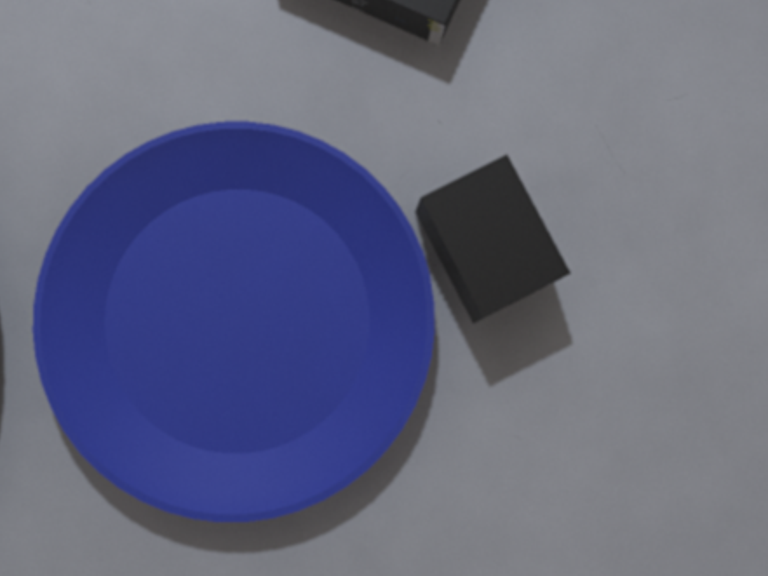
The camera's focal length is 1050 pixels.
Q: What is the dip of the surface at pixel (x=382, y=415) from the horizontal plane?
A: 31 degrees
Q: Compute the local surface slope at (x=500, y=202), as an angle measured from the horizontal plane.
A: 0 degrees
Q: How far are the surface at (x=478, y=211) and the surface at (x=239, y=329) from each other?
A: 4in
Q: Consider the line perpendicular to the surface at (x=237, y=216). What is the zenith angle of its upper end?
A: 0 degrees
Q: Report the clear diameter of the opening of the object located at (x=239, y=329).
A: 5in
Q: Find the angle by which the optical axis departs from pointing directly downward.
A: 6 degrees
